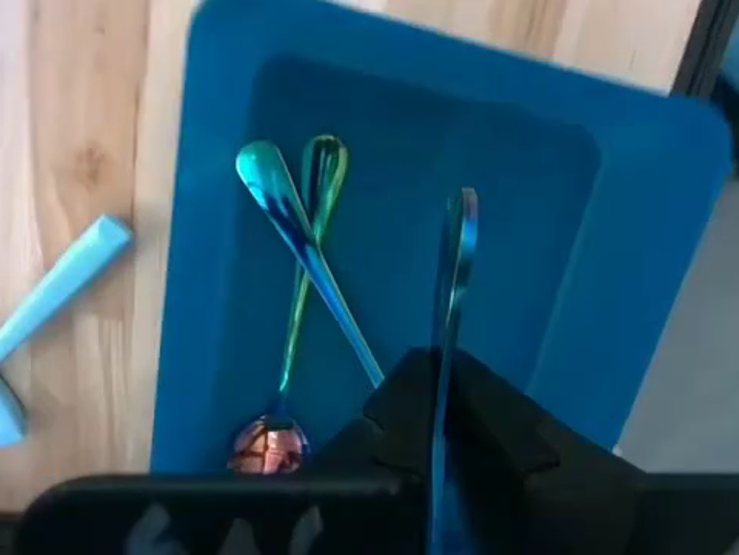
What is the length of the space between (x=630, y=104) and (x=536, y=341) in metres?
0.126

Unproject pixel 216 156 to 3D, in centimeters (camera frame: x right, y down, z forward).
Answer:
(-5.7, -4.6, 19.1)

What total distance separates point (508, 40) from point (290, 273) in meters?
0.141

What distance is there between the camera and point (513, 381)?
26.3cm

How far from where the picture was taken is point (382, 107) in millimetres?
216

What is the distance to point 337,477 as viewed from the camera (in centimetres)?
3.6

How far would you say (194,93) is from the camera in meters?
0.153

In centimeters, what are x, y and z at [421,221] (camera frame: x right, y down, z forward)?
(2.4, -2.6, 23.4)

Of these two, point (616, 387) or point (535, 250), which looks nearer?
point (616, 387)

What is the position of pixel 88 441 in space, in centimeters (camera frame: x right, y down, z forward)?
(-13.9, 8.2, 25.2)

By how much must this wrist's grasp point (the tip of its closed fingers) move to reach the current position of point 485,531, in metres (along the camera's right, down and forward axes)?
(0.002, 0.017, -0.037)

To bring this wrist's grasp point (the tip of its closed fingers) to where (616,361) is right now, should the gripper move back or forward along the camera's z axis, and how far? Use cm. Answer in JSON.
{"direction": "forward", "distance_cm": 9.2}

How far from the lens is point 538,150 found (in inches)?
9.00

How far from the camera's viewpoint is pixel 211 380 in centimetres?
24.0

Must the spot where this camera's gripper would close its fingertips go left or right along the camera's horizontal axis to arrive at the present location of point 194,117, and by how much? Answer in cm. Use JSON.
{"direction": "left", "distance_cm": 7.0}

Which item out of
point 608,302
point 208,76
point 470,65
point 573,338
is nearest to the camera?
point 208,76

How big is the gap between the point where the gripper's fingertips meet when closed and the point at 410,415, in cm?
3.7

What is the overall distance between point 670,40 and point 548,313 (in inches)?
5.44

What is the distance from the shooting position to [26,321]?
22.1 cm

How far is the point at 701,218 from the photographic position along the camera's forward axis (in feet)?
0.563

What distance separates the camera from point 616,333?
0.670 feet

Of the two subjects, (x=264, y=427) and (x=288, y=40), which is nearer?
(x=288, y=40)

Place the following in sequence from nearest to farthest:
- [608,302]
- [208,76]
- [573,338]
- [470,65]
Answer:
[208,76] → [470,65] → [608,302] → [573,338]

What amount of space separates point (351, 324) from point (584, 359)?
10.9 centimetres

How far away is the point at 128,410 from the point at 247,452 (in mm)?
64

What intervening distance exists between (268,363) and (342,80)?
134 millimetres

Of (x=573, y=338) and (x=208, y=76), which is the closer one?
(x=208, y=76)
